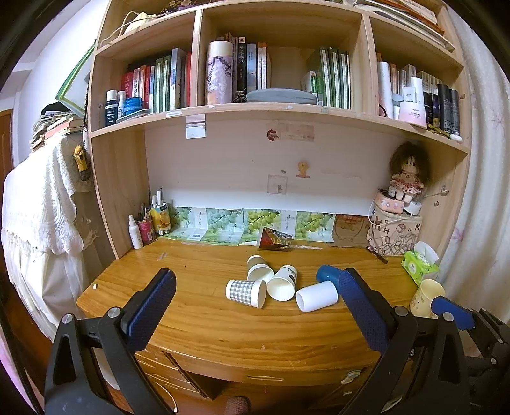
Operator: Is the width of the dark red cup at [274, 239] smaller than 12 centimeters? Yes or no?
Robot: Yes.
Operator: Tell me the move, in the camera's own directions (left/right, up/down, forward/back), that brings the brown paper cup at [259, 267] to where the checked paper cup at [245, 293] is.
Robot: 3.2 centimeters to the left, 4.3 centimeters down and 6.7 centimeters back.
Operator: Across the image, toward the blue plastic cup at [326, 274], which way does the checked paper cup at [245, 293] need to go? Left or right?
Robot: Right.
Operator: Answer farther or closer: relative to the camera, which way must the plain white cup at [316, 298] move to reach the dark red cup at [274, 239]?
Robot: Farther.
Operator: Relative to the blue plastic cup at [326, 274], where is the dark red cup at [274, 239] along the camera's left/right, up/down and forward/back axes?
Robot: 12.2 centimeters to the left, 7.2 centimeters up and 16.4 centimeters forward.
